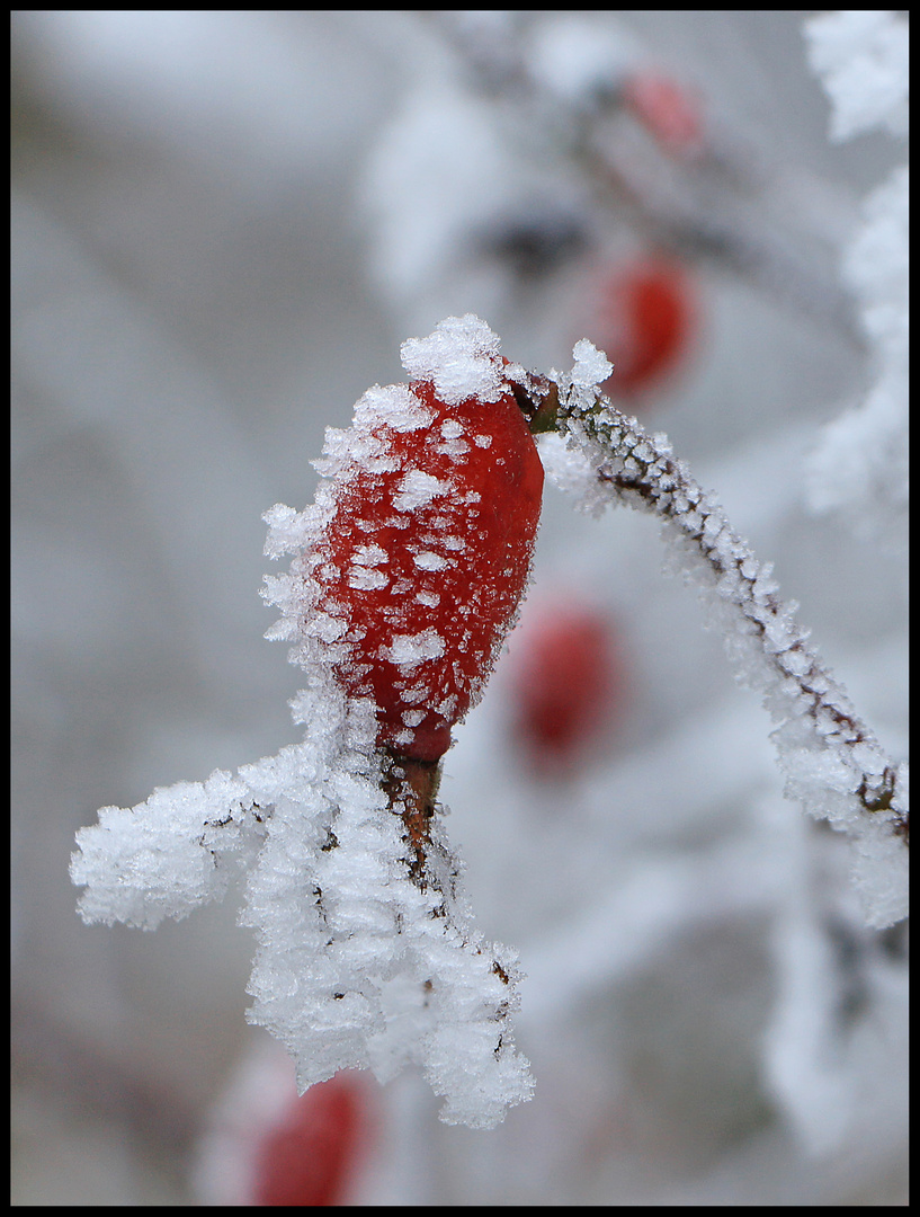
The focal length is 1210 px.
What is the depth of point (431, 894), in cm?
5.4
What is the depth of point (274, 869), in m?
0.05
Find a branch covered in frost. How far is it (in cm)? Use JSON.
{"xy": [744, 623], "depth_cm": 5.6}
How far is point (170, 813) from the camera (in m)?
0.06
